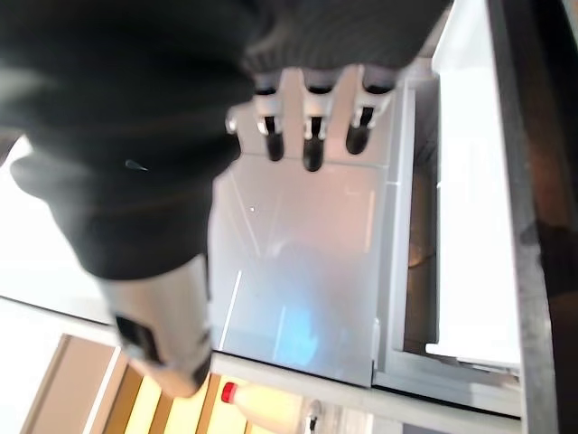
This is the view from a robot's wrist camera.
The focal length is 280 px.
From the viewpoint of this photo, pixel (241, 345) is 20.8 inches away.
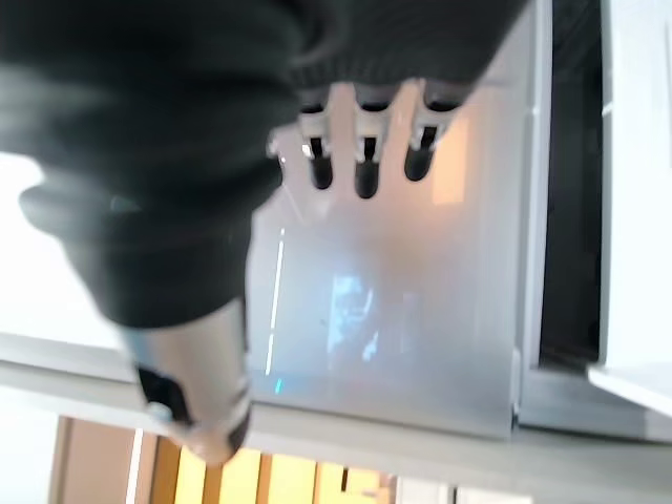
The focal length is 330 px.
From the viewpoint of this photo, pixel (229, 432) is 3.5 inches away.
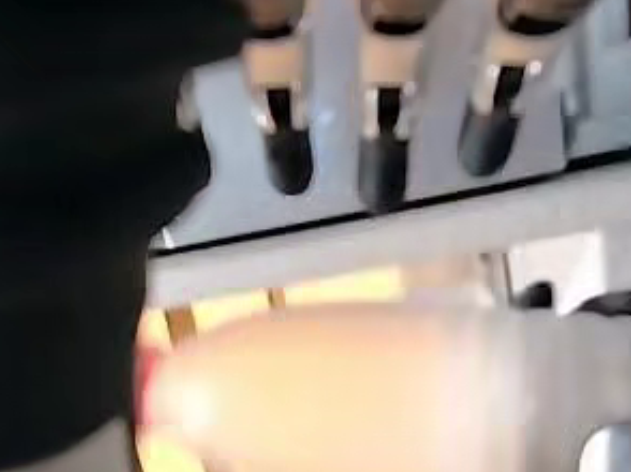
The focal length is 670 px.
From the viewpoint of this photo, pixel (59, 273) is 2.4 inches away.
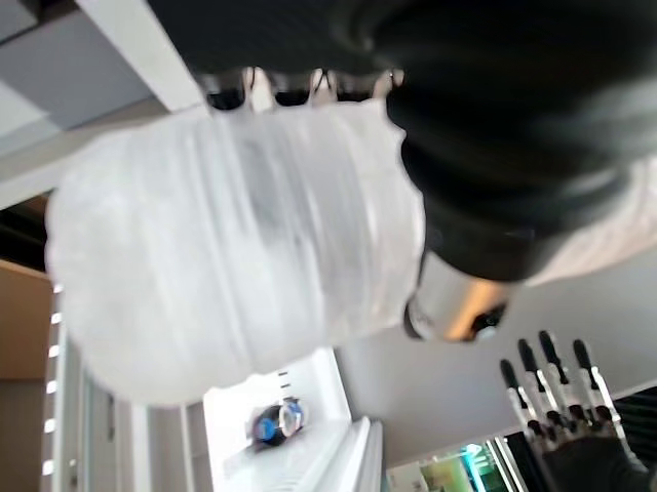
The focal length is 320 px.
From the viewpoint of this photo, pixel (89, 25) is 6.1 inches away.
